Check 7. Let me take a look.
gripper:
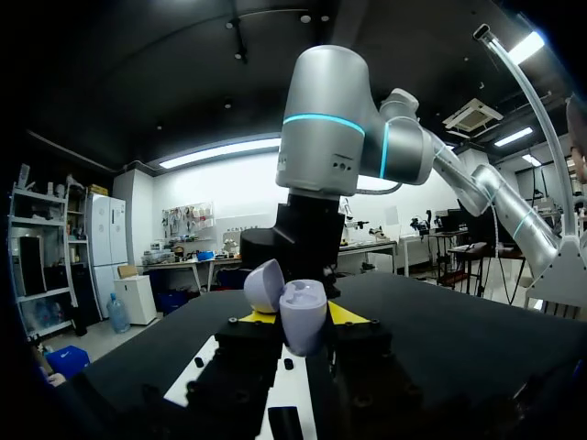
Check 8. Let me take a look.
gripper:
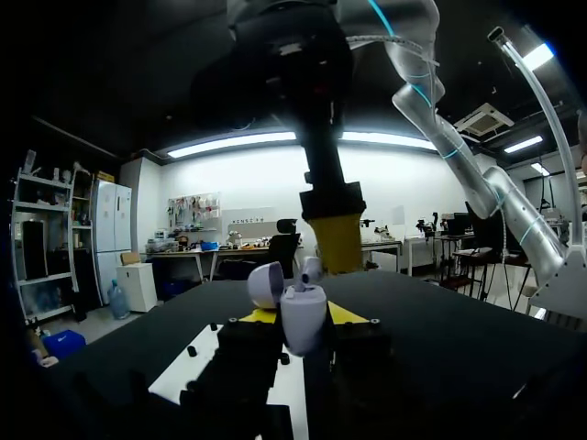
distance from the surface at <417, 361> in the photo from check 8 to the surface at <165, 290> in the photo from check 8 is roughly 2.97 metres
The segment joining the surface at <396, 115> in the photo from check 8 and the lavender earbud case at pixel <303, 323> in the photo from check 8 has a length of 3.84 metres.
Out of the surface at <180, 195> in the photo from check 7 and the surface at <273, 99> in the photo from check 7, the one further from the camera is the surface at <180, 195> in the photo from check 7.
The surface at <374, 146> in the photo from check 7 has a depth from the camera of 0.21 metres.
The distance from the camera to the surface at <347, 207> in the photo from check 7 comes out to 2.77 metres.
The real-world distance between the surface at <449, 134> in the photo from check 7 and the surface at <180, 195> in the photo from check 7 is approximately 5.60 metres.
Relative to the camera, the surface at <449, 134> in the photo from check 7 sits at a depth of 2.91 metres.
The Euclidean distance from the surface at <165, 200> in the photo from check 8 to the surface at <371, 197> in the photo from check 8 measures 3.86 metres.
